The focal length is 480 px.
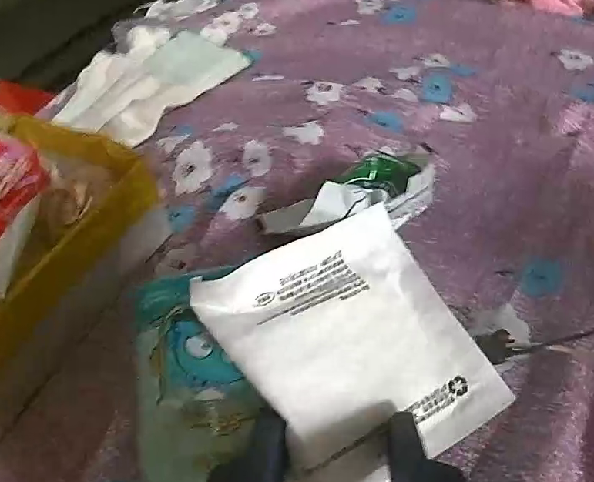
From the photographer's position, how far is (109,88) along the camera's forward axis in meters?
0.313

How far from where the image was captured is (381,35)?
0.315m

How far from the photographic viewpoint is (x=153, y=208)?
0.628 ft

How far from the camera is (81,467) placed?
0.439ft

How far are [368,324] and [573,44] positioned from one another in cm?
26.7

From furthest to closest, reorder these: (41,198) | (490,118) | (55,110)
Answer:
1. (55,110)
2. (490,118)
3. (41,198)

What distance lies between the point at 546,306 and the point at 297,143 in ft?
0.410

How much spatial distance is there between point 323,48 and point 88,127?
16.4cm

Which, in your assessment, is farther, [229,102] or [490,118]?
[229,102]

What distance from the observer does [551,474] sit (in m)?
0.101

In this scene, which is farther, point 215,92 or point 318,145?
point 215,92

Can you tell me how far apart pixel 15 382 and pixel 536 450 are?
0.571ft

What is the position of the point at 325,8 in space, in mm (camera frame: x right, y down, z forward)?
(21, -203, 380)

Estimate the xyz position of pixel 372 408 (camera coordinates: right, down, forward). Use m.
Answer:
(0.019, 0.043, 0.117)

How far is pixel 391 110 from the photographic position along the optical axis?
0.234 m

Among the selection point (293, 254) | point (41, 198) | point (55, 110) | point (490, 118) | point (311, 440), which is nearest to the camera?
point (311, 440)

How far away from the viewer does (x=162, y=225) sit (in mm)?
200

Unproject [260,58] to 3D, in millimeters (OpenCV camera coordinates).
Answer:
(-27, -130, 319)

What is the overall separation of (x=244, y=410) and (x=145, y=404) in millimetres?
34

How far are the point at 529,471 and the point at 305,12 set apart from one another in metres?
0.381

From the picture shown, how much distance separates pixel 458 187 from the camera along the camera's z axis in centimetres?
18.8

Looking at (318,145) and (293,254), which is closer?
(293,254)

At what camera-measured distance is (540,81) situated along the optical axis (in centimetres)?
23.5
